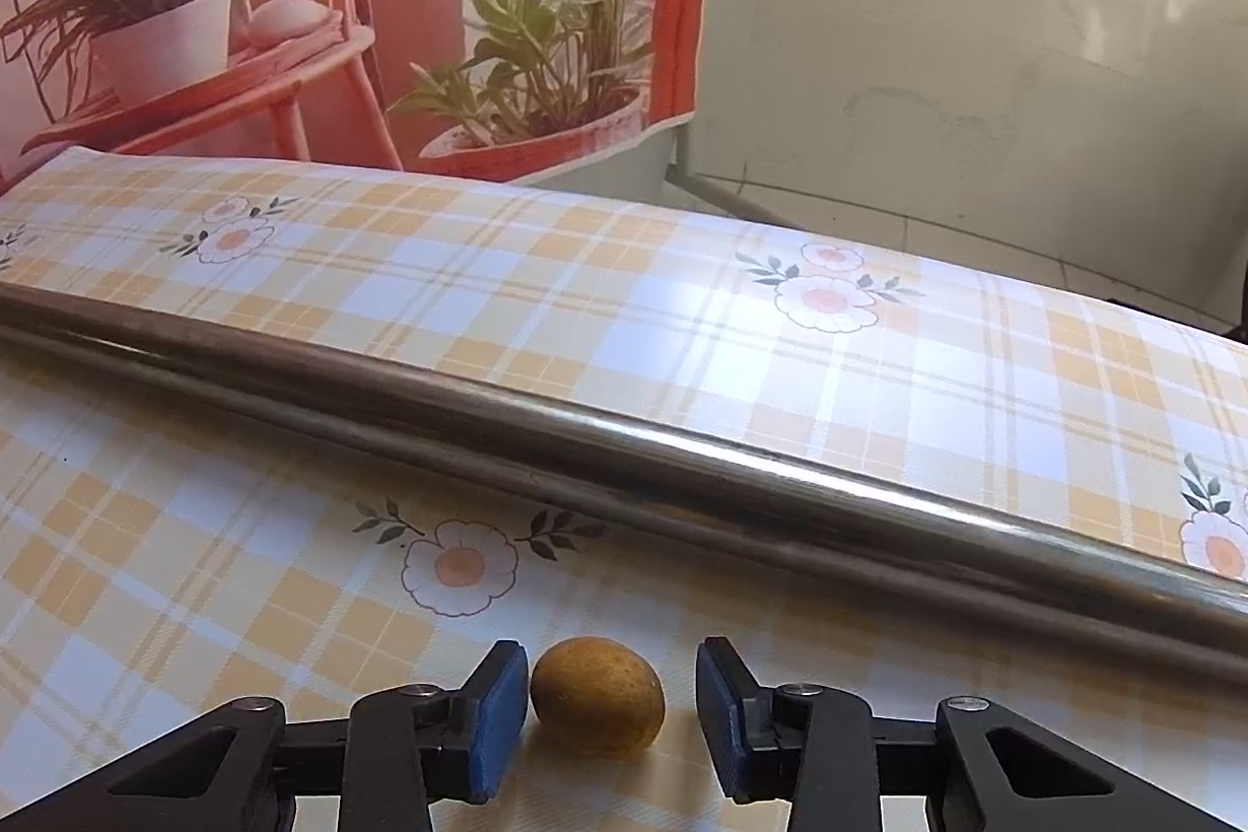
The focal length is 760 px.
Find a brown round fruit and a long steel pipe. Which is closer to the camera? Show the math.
Brown round fruit: pixel (598, 696), depth ≈ 15.2 cm
Long steel pipe: pixel (683, 485), depth ≈ 18.5 cm
Compare the depths: 15.2 < 18.5
Closer to the camera: brown round fruit
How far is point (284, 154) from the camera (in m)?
0.69
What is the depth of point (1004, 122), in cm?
101.2
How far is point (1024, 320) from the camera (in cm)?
26.8
